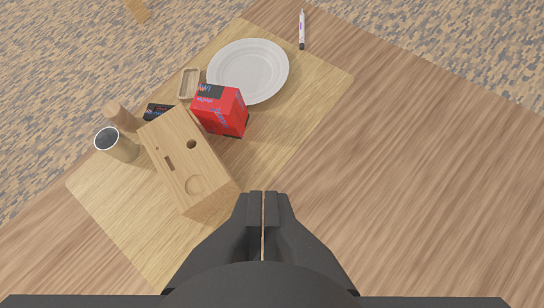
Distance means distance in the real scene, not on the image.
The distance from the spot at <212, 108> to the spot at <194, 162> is 4 in.
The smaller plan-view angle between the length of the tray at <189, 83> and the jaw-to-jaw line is 88 degrees.
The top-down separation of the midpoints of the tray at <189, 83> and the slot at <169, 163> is 8 in.
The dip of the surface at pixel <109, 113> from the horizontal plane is 1 degree.
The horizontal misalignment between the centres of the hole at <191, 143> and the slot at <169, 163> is 2 in.
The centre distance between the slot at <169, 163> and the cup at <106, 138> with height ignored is 6 in.
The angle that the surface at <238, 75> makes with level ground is 0 degrees.
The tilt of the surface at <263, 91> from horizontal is 23 degrees.
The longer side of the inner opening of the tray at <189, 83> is 3 in.
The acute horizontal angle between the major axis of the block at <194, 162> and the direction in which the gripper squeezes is 55 degrees.
